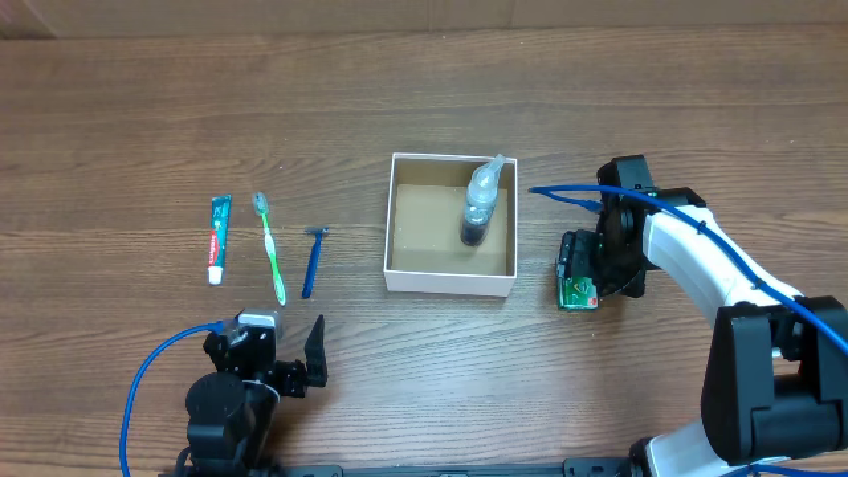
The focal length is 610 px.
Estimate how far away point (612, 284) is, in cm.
81.2
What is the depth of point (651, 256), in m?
0.63
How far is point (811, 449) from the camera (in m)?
0.46
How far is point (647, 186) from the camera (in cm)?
72.0
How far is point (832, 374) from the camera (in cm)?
45.4
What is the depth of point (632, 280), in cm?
81.2
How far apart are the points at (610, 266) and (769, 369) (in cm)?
32.9
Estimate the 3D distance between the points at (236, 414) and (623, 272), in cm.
49.5
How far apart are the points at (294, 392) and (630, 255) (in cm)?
43.5
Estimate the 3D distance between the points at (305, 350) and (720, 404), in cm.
44.1
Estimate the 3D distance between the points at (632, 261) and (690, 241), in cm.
16.9
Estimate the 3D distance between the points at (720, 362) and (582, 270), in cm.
34.2
